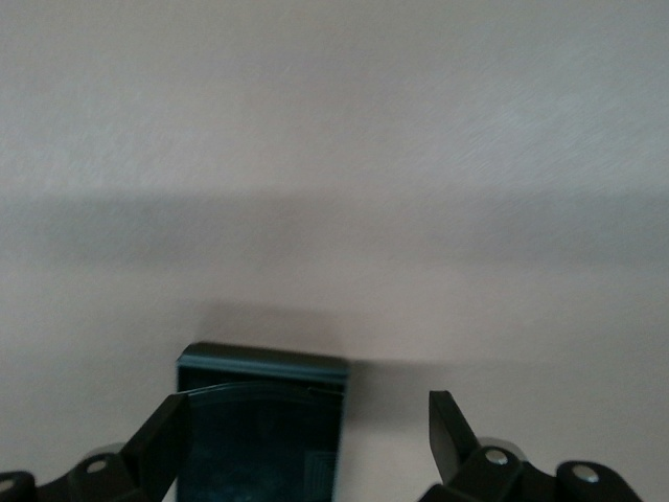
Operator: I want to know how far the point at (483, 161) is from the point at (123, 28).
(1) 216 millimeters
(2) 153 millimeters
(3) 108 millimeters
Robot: 2
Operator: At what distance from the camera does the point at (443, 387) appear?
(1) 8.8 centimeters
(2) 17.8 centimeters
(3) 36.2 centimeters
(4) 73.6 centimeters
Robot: 2
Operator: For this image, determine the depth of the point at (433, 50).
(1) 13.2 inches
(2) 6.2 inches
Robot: 2
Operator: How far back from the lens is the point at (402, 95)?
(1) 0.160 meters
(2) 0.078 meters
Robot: 1
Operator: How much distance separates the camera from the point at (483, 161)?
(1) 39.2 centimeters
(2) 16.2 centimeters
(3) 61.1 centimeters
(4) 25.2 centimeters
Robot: 2
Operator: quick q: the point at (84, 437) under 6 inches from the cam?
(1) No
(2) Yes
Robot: 1
